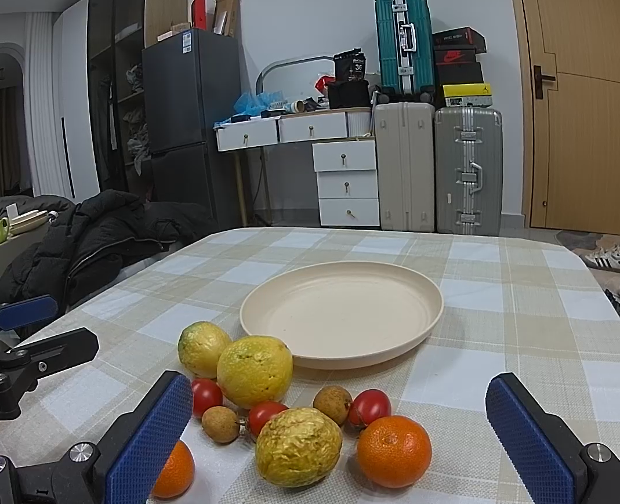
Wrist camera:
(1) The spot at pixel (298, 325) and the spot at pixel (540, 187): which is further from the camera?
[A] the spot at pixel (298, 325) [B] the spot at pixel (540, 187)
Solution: B
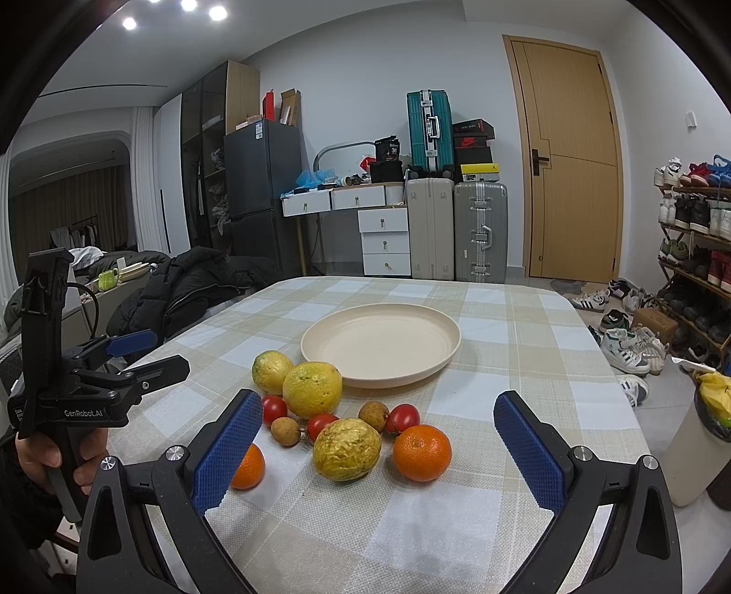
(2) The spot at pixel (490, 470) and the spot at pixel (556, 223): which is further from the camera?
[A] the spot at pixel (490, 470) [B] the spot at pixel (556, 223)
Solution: B
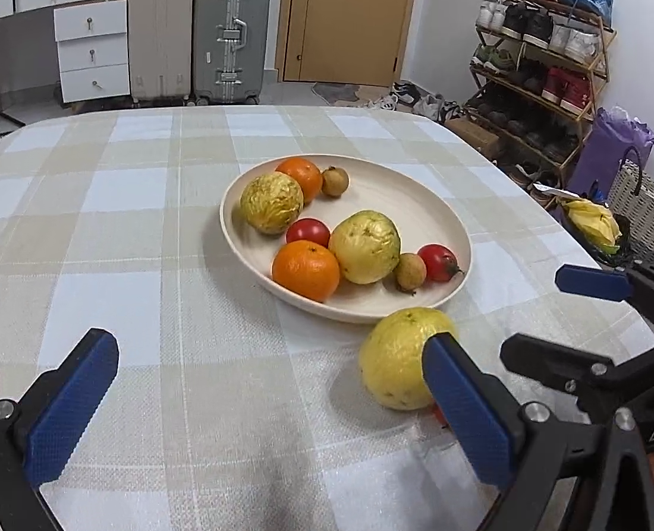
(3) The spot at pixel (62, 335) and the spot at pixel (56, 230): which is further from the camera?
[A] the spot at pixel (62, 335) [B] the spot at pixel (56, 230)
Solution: B
